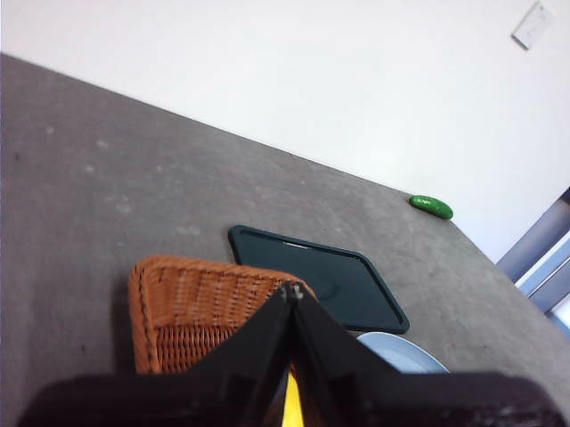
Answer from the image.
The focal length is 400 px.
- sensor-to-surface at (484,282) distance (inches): 36.7
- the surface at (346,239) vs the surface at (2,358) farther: surface at (346,239)
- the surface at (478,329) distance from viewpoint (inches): 28.6
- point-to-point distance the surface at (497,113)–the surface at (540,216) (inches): 24.5
